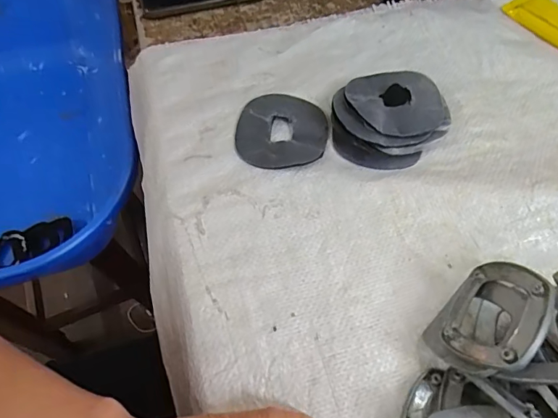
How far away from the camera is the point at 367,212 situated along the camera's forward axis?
33.6 cm

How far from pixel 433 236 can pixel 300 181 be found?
11.0 cm

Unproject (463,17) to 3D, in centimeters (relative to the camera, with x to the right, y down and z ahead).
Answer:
(19.5, -20.2, 45.1)

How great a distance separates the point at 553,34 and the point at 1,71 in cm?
85.7

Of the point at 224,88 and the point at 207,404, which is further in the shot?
the point at 224,88

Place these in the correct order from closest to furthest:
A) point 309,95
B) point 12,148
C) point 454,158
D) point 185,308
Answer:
point 185,308
point 454,158
point 309,95
point 12,148

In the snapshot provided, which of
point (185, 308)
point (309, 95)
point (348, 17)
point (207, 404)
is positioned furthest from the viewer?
point (348, 17)

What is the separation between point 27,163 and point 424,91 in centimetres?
60.5

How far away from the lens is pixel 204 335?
292 mm

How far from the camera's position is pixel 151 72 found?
1.387ft

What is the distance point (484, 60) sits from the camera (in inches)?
16.46

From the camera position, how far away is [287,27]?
46.3 centimetres

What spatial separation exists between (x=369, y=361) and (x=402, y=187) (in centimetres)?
13.4

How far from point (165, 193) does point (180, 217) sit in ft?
0.094

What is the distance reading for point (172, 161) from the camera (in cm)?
36.6

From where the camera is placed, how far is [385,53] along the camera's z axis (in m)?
0.432

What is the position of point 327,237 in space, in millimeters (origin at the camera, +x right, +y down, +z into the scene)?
(37, 21, 328)

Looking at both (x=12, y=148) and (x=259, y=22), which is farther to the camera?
(x=12, y=148)

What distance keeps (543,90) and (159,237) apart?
37.0cm

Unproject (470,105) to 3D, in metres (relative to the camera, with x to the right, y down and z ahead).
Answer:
(0.176, -0.095, 0.394)

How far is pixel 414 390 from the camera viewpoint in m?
0.268

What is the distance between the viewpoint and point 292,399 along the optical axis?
0.270 metres

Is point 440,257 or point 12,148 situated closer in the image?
point 440,257
